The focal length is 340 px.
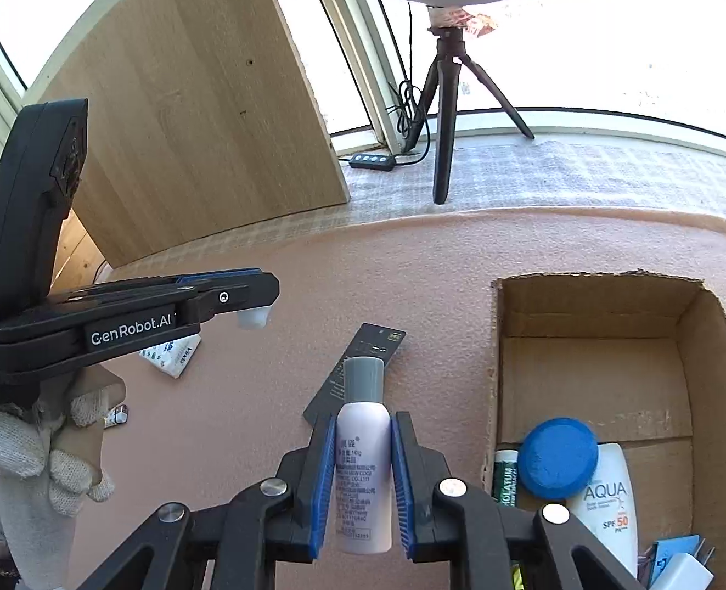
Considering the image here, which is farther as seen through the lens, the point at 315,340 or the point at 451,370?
the point at 315,340

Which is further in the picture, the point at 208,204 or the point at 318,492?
the point at 208,204

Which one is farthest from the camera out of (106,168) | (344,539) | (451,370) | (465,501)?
(106,168)

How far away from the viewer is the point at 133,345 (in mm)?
92

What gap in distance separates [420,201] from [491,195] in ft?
0.260

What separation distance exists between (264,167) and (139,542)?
1.343 ft

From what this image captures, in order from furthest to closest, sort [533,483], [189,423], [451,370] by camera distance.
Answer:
[189,423] → [451,370] → [533,483]

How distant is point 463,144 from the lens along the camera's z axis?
0.419m

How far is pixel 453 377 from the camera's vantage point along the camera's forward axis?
0.756 ft

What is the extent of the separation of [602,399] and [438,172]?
10.53 inches

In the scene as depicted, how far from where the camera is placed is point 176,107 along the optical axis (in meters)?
0.337

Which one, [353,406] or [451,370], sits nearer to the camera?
[353,406]

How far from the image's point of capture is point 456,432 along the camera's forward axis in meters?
0.206

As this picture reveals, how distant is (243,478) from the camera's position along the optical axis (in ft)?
0.750

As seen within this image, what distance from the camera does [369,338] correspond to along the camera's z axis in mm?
266

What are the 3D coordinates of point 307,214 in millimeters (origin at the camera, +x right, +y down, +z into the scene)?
(-71, -104, 420)

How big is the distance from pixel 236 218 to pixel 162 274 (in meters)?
0.157

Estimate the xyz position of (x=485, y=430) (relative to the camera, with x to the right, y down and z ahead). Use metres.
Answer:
(0.081, 0.087, 0.200)

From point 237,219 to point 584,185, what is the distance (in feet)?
1.468

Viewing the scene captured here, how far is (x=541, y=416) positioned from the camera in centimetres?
18.8

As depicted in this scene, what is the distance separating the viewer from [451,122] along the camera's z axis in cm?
31.2

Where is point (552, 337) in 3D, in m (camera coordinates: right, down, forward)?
(0.137, 0.028, 0.217)

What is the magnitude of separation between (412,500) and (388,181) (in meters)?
0.393
